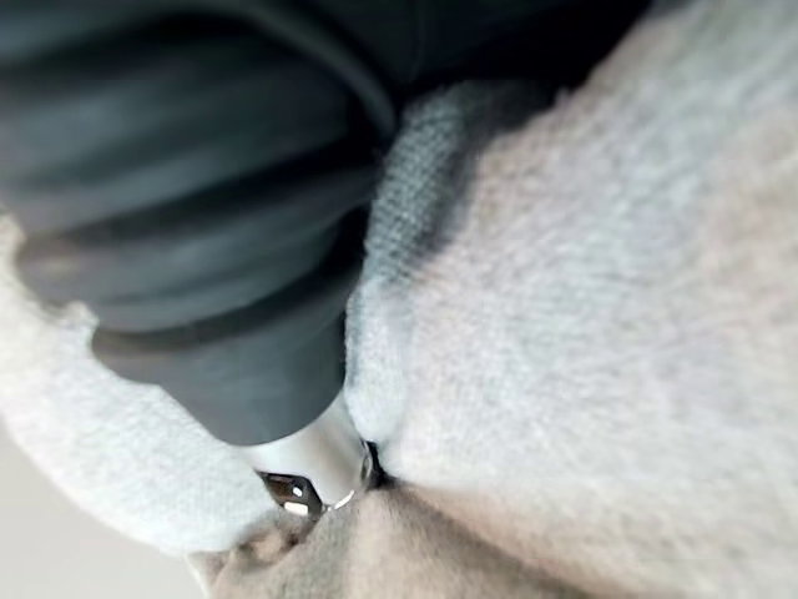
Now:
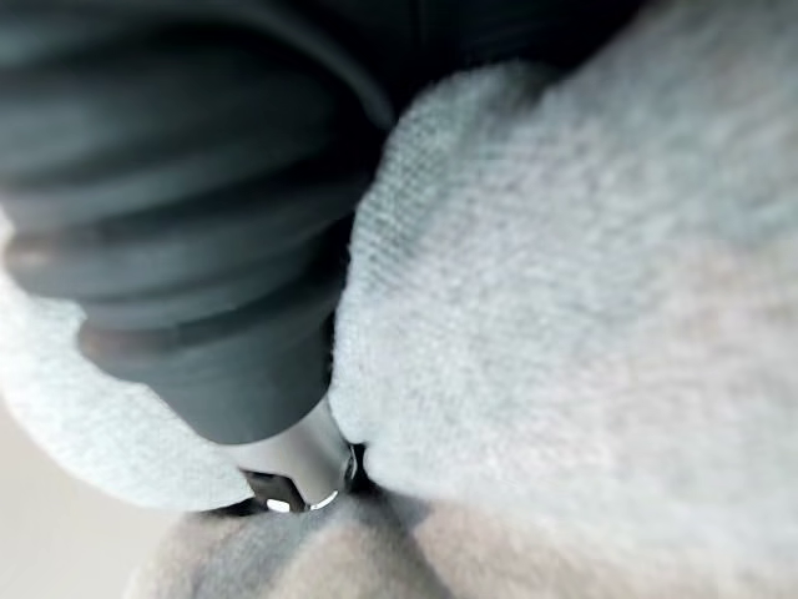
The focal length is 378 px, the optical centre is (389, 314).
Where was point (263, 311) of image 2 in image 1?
on the gripper
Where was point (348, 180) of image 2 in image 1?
on the gripper
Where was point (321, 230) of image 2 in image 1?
on the gripper
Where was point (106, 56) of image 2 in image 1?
on the gripper
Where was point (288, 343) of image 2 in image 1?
on the gripper
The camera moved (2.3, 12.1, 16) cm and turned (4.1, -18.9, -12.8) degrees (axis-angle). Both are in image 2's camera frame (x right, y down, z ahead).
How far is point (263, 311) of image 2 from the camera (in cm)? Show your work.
Same point in image 1: it moves with the camera, so can't triangulate
Depth by eye: about 6.5 cm
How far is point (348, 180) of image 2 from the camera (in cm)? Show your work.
Same point in image 1: it moves with the camera, so can't triangulate
Depth by eye: about 6.0 cm
